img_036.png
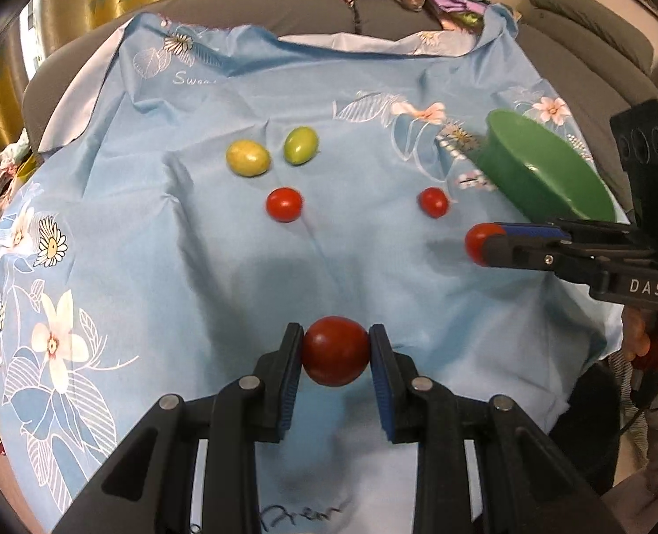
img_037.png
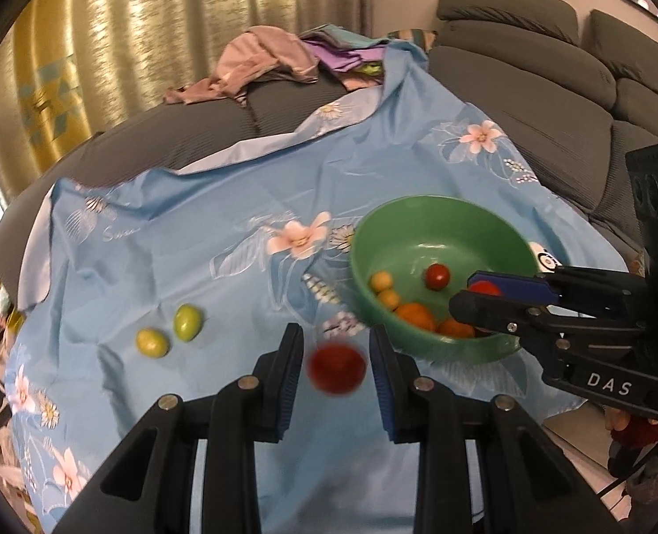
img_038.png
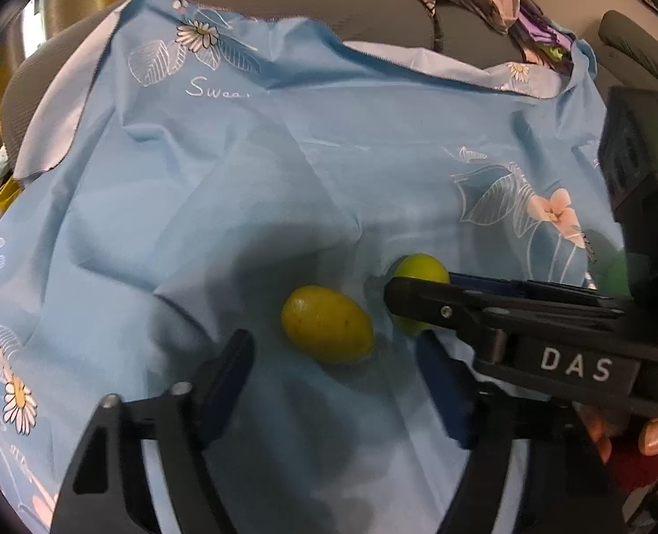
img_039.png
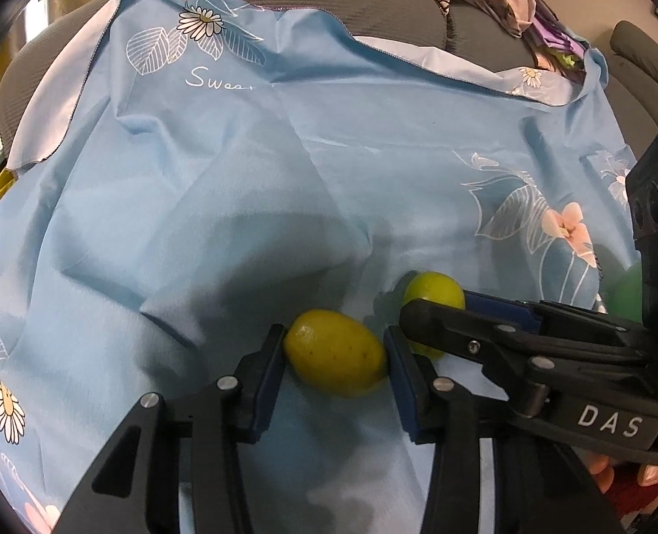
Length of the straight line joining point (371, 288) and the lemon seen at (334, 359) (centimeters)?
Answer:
About 4.8 centimetres.
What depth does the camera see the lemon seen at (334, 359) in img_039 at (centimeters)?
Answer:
About 9.7 centimetres.
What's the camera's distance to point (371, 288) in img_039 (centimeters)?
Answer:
About 13.5 centimetres.
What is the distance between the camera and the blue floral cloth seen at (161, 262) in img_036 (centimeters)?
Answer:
About 16.5 centimetres.
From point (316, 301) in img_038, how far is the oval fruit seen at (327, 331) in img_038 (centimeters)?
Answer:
About 1.4 centimetres.
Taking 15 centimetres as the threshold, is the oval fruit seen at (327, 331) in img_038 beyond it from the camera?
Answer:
No.
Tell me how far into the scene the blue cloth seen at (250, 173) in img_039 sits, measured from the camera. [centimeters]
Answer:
About 13.7 centimetres.
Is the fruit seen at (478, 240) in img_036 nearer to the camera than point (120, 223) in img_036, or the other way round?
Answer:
The fruit seen at (478, 240) in img_036.
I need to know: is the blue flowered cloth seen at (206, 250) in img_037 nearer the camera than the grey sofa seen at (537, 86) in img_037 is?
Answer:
Yes.
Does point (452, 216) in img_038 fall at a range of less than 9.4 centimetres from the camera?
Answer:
No.
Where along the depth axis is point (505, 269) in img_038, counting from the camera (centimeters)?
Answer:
About 17.2 centimetres.
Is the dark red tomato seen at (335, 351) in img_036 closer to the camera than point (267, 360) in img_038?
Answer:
Yes.
